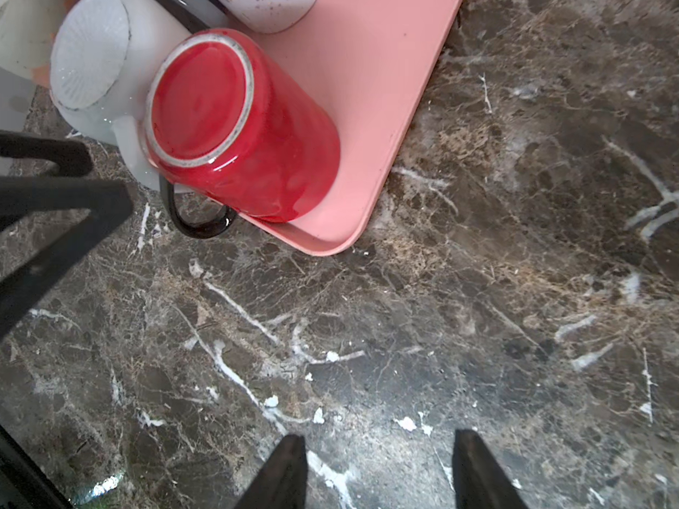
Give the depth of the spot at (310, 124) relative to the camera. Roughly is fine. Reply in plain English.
From the viewpoint of this photo, the spot at (310, 124) is 22 cm away.
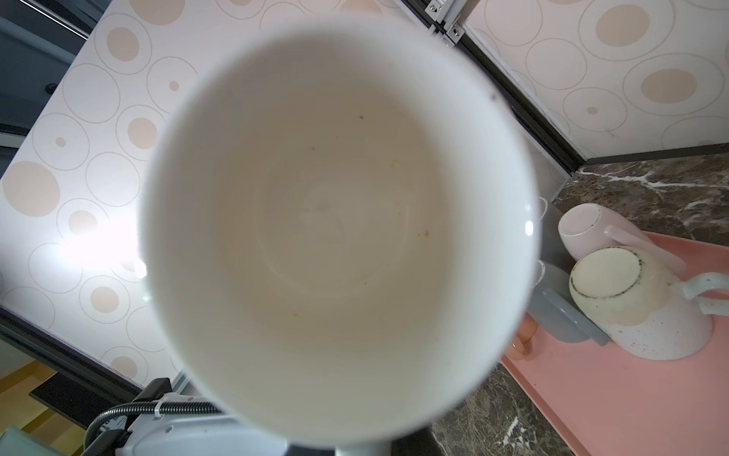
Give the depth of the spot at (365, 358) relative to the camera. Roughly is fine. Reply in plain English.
From the viewpoint of this photo, the spot at (365, 358) is 7 cm away.
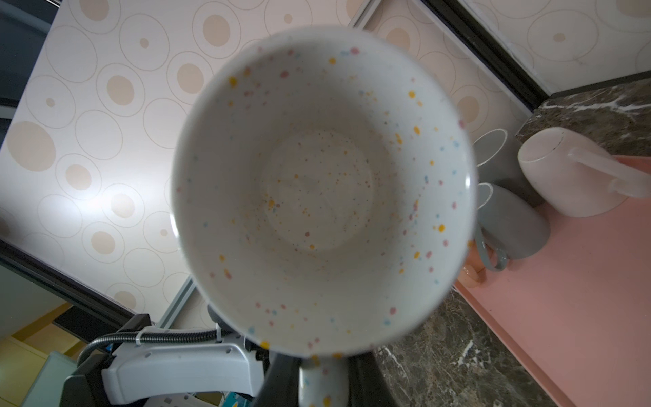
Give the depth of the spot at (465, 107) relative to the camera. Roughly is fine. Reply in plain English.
From the viewpoint of this photo, the spot at (465, 107) is 55 cm away.
